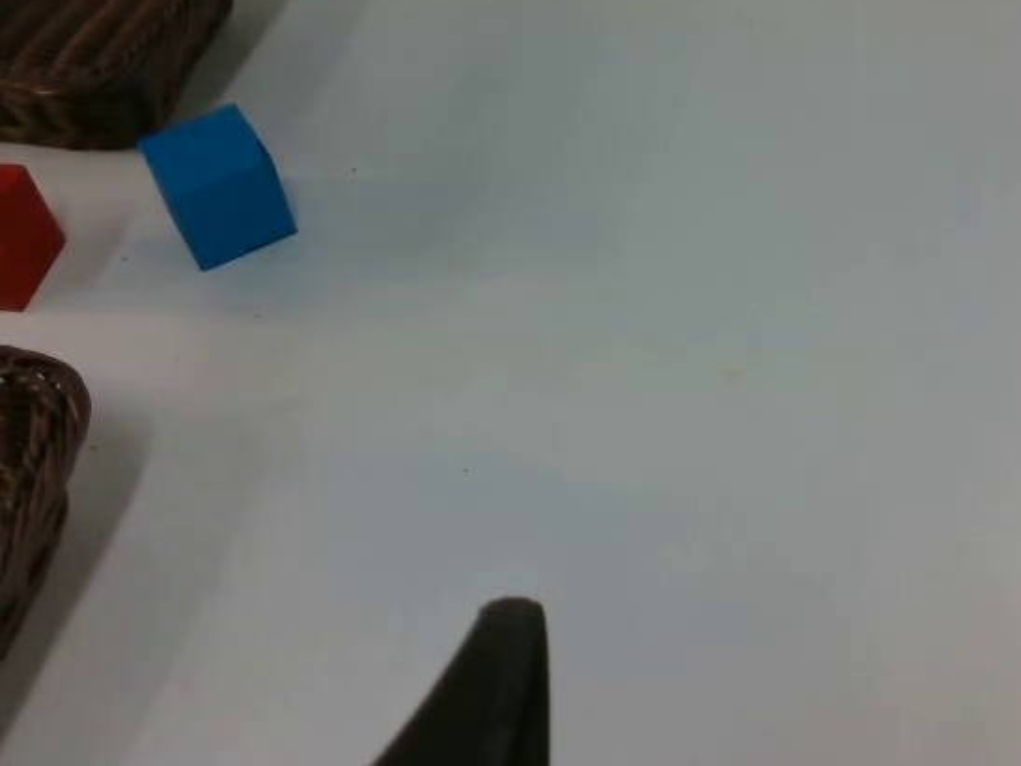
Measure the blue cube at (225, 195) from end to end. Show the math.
True size ≈ 6.7 cm
Edges: (190, 121), (251, 251)
Size in the image = √((251 - 190)² + (251 - 121)²) = 144 px
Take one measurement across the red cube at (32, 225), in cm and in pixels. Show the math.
True size ≈ 5.4 cm
Edges: (32, 180), (32, 296)
Size in the image = 296 - 180 = 116 px
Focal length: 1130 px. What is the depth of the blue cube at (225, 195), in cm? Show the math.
Depth = focal length · true size / size in the image = 1130 · 6.7 / 144 = 52.6 cm
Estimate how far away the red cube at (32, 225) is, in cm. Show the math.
Depth = focal length · true size / size in the image = 1130 · 5.4 / 116 = 52.6 cm
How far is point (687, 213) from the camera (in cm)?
55.9
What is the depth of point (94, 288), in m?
0.546
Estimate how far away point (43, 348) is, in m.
0.523
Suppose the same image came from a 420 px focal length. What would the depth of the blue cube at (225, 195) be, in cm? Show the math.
Depth = focal length · true size / size in the image = 420 · 6.7 / 144 = 19.5 cm
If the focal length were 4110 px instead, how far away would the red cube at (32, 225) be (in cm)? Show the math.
Depth = focal length · true size / size in the image = 4110 · 5.4 / 116 = 191.3 cm
